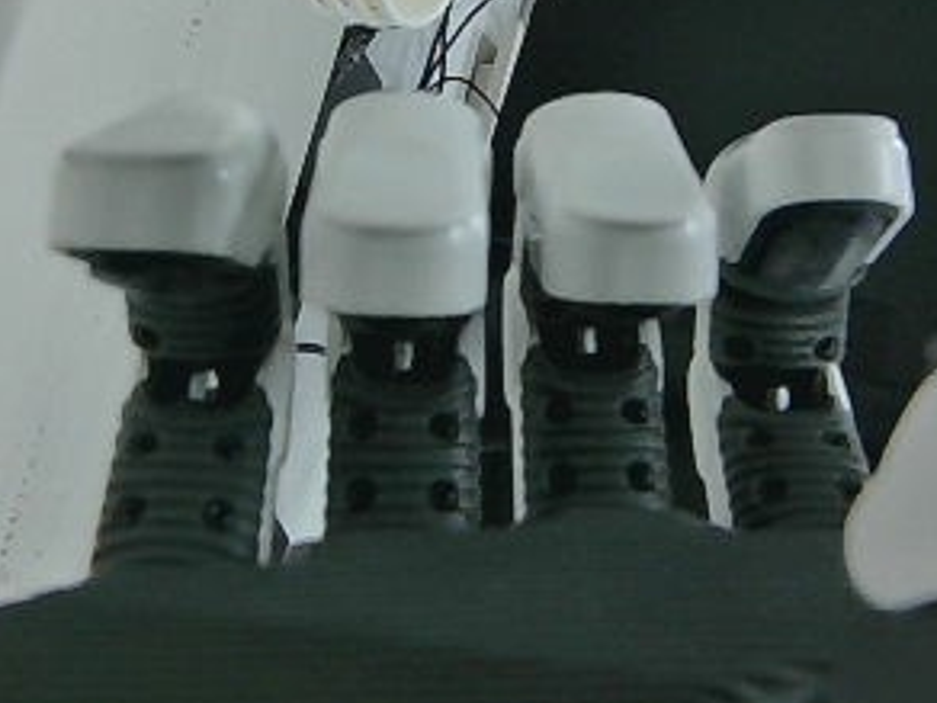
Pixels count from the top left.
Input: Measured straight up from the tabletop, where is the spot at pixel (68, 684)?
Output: It's 18.8 cm up.
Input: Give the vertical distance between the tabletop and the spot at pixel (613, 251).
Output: It's 20.0 cm up.
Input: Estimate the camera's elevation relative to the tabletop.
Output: The camera is at 22.7 cm.
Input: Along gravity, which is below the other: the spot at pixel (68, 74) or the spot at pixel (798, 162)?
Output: It's the spot at pixel (68, 74).
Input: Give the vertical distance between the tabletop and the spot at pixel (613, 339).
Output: It's 20.1 cm up.
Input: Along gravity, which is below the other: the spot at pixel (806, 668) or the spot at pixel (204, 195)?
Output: It's the spot at pixel (204, 195).
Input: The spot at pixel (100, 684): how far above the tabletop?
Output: Its height is 19.0 cm.
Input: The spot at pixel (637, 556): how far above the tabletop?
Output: It's 21.6 cm up.
